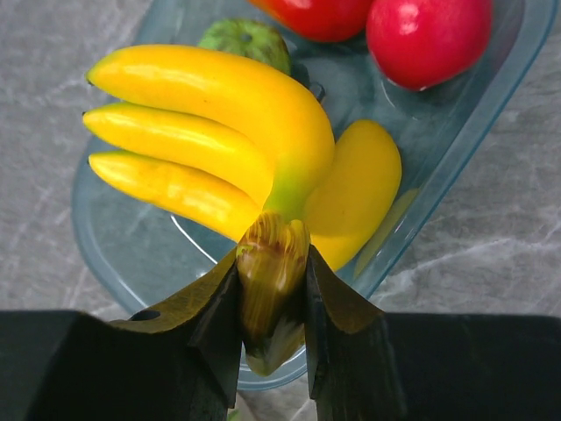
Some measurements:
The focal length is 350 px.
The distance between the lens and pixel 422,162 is 10.6in.
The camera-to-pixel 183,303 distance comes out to 3.3in.
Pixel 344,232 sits 9.3in from the camera.
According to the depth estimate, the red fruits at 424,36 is 8.0in from the camera.
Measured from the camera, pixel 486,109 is 7.5in away.
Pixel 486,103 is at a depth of 7.5in.
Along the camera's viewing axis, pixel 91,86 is 16.7in out.
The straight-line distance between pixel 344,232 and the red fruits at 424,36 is 5.2in.
